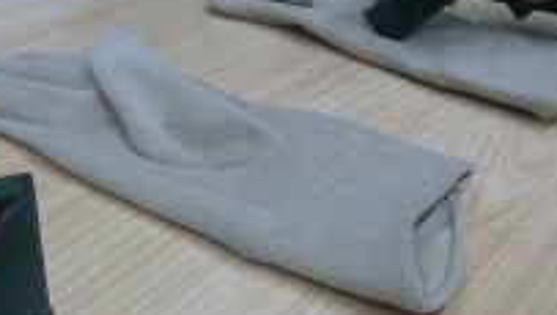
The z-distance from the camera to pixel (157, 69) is 26.3 cm.
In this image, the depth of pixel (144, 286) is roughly 18.4 cm.
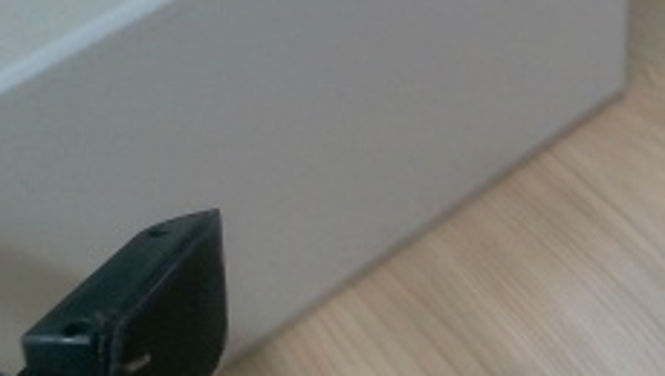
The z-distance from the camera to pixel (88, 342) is 6.6 cm.
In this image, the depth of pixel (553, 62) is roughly 25.5 cm.
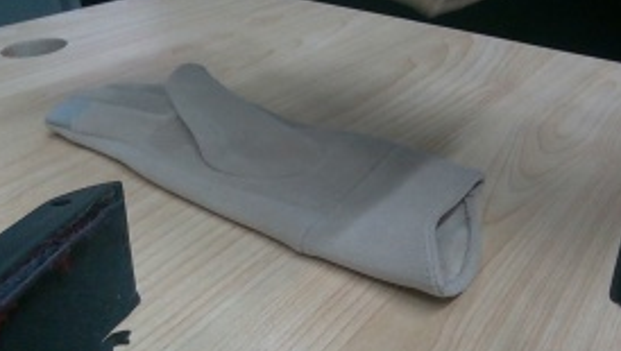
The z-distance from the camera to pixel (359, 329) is 16.2 cm.
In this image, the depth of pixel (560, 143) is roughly 26.1 cm.
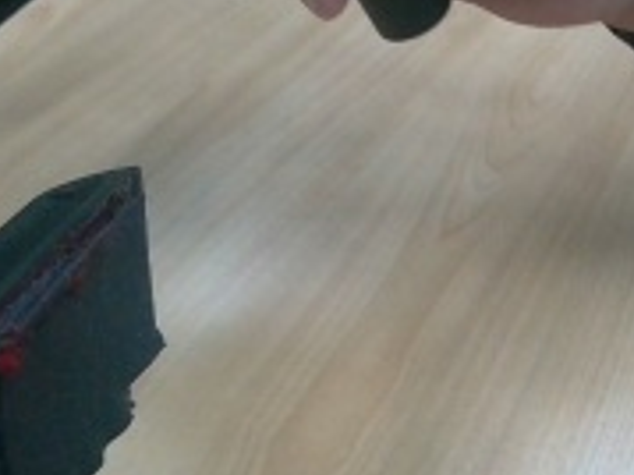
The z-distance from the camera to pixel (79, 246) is 8.0 cm.
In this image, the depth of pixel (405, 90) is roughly 35.5 cm.
